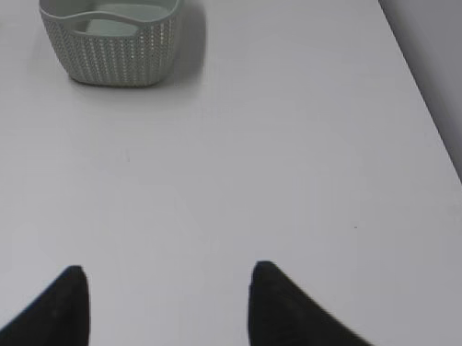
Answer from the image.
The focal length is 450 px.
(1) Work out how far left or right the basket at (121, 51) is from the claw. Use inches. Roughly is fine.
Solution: 2 inches left
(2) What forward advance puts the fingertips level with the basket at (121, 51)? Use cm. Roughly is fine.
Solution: 40 centimeters
